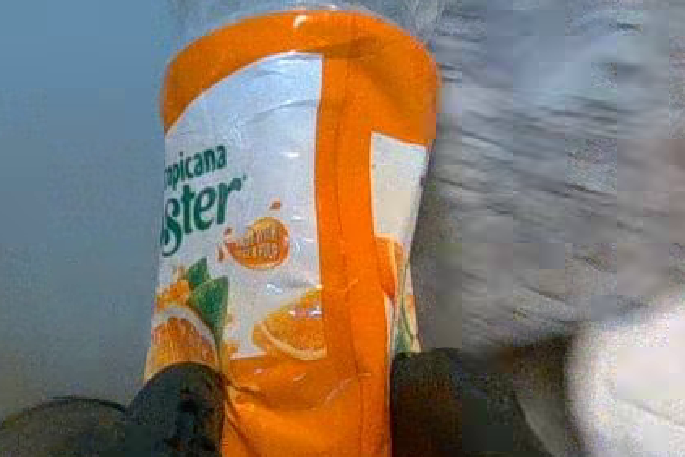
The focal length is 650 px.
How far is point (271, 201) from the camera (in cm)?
9.9
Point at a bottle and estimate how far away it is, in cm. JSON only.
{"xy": [298, 101], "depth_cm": 9.8}
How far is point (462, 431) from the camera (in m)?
0.07
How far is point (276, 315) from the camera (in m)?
0.10
